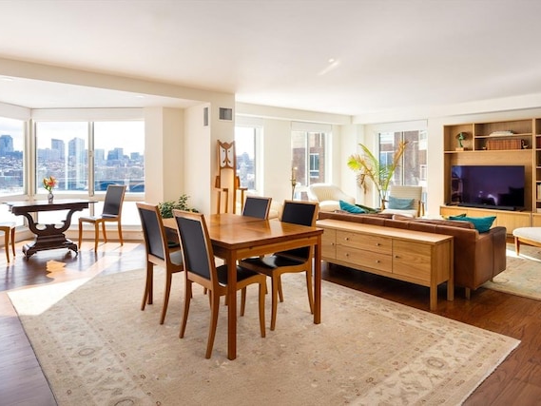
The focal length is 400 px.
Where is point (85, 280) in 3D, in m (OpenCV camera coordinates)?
(-2.01, 0.84, 4.35)

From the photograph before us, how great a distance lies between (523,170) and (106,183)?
23.4ft

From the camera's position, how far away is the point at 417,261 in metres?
3.52

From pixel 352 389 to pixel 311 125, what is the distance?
7319mm

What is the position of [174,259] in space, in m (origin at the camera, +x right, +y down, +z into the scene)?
(-0.77, 0.45, 3.23)

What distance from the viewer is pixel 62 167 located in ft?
22.8

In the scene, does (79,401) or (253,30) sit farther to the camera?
(253,30)

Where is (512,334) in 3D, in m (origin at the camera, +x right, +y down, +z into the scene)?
(1.78, 0.96, 2.89)

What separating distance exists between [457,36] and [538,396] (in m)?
3.04

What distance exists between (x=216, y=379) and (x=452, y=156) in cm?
703

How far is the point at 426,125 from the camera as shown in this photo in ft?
26.8

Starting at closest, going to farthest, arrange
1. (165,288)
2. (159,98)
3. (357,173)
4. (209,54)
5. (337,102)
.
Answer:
(165,288), (209,54), (159,98), (337,102), (357,173)

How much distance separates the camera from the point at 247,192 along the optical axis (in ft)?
26.3

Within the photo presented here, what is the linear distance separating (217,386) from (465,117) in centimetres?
722

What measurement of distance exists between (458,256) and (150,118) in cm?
521

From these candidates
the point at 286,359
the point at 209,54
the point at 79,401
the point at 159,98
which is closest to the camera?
the point at 79,401

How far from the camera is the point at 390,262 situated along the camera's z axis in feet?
12.3

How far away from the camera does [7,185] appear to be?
6440mm

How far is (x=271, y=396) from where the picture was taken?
213 cm

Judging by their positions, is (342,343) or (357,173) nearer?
(342,343)

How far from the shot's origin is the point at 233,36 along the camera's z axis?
12.1 ft

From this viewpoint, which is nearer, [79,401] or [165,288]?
[79,401]

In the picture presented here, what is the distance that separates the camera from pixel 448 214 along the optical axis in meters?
7.47
